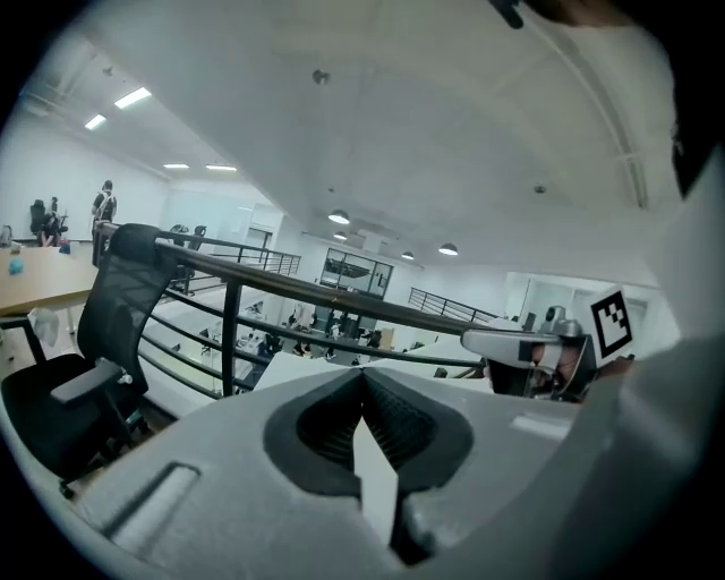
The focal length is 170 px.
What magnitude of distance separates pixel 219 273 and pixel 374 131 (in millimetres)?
3183

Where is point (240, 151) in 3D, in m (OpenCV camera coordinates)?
(-1.775, -1.998, 1.770)

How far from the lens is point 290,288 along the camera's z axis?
658 mm

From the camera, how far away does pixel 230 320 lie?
0.65 meters

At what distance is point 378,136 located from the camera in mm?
2373

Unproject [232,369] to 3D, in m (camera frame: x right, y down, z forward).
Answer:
(-0.648, 0.409, 0.686)

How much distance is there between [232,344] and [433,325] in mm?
955

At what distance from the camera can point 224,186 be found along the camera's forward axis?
4128 millimetres

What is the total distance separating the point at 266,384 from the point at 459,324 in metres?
0.86

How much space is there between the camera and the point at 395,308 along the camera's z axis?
74.4cm

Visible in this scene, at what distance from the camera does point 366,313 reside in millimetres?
718

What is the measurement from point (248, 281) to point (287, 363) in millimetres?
371

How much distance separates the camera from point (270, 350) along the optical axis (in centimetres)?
516.8

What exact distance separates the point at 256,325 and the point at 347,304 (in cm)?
42.4

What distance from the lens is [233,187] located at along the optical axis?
4208mm

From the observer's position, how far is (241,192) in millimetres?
4311

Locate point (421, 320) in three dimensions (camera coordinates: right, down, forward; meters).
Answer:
(0.271, 0.147, 0.752)
